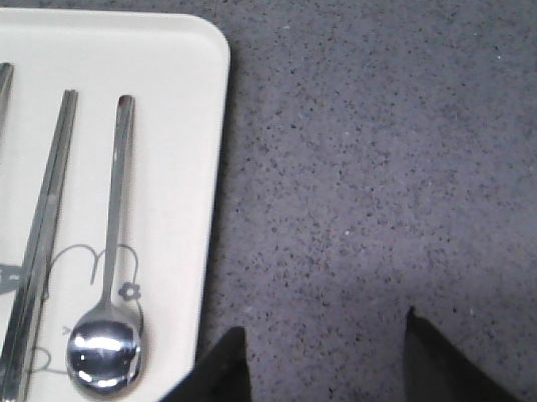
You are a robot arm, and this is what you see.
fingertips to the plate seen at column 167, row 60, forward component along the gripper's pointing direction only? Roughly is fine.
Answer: 24 cm forward.
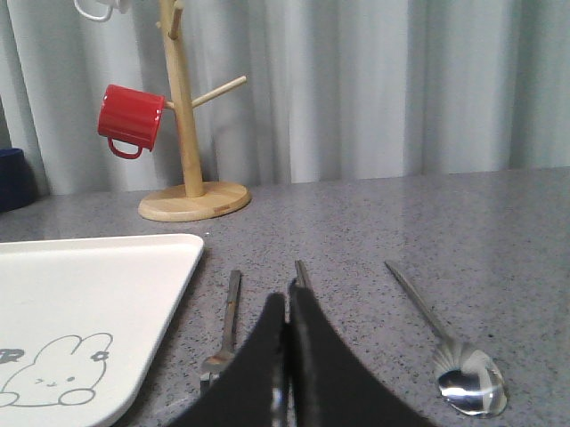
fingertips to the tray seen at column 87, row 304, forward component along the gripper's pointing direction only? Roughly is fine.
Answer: 21 cm forward.
